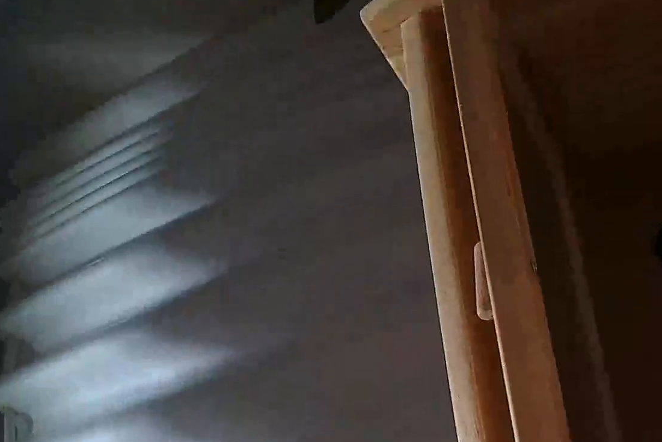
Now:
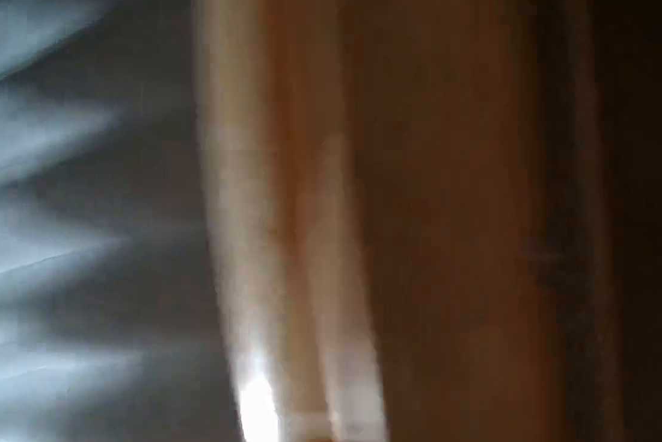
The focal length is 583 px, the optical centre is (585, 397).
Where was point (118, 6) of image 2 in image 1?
[229, 267]
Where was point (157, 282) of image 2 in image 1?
out of view
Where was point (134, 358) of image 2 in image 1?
out of view
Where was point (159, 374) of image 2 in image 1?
out of view
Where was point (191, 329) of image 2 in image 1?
out of view
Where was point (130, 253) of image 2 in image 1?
out of view
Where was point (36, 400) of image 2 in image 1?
out of view
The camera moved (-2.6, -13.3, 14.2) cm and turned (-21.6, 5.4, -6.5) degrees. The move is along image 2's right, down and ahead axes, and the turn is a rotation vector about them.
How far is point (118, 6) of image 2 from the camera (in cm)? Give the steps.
Match in image 1: (229, 267)
Lens distortion: too large to triangulate
Depth by eye ≈ 87.6 cm
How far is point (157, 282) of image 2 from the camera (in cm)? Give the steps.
Match in image 1: out of view, so can't triangulate
Depth by eye ≈ 98.1 cm
